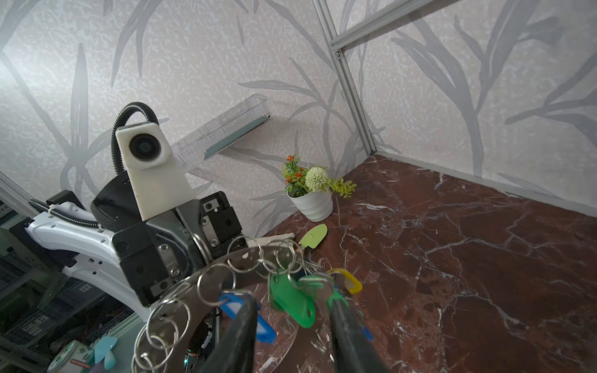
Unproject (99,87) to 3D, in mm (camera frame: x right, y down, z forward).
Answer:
(-533, -263, 584)

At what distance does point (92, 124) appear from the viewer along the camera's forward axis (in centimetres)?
60.5

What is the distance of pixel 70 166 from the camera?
2.030ft

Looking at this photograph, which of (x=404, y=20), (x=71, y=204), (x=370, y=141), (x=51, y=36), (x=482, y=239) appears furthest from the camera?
(x=370, y=141)

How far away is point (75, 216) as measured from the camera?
0.346 meters

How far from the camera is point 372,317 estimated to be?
0.387 m

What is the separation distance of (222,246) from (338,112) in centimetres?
72.6

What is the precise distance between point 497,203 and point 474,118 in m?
0.175

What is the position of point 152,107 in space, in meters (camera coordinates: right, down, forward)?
(-0.418, -0.229, 0.634)

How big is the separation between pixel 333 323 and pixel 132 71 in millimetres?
778

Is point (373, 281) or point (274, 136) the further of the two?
point (274, 136)

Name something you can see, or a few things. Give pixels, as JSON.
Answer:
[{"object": "keyring", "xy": [226, 269]}, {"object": "green tag", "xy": [298, 310]}, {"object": "blue tag", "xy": [266, 329]}, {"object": "yellow tag", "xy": [350, 280]}]

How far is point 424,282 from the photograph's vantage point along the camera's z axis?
1.269 ft

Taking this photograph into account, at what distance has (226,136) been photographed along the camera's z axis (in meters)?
0.645

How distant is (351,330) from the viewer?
0.071 meters

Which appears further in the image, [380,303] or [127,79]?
[127,79]

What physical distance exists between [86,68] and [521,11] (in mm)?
930

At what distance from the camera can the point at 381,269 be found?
450 mm
